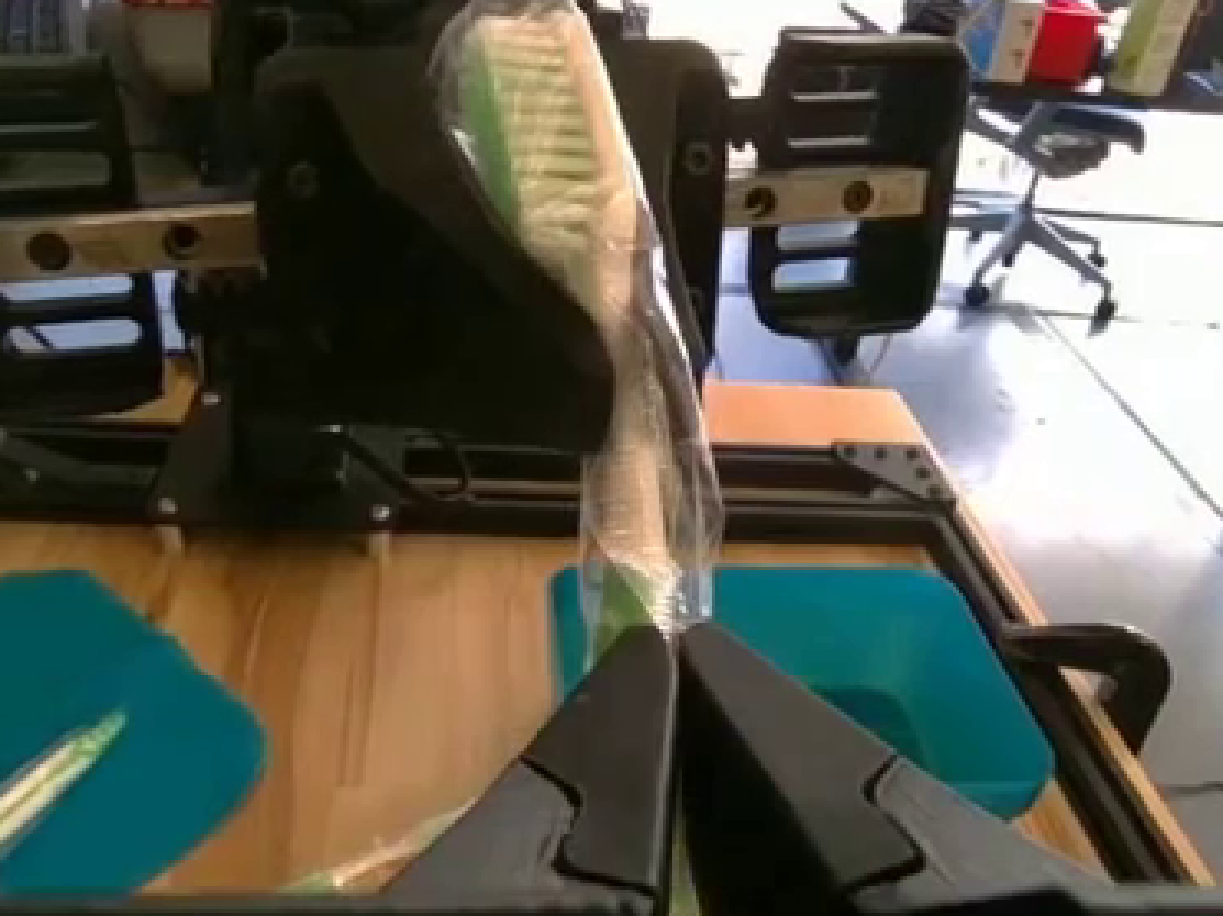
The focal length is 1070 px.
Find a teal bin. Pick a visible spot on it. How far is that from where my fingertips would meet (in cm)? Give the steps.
Where the fingertips would meet: pixel (690, 660), depth ≈ 10.9 cm
Teal bin: pixel (894, 677), depth ≈ 46.6 cm
Forward = object depth − fingertip depth = 46.6 − 10.9 = 35.7 cm
Right of the fingertips ≈ 12.4 cm
Down from the fingertips ≈ 6.8 cm
Distance = √(forward² + right² + down²) = √(35.7² + 12.4² + 6.8²) = 38.4 cm
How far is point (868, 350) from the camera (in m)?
2.858
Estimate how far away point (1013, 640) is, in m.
0.516
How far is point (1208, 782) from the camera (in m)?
1.672
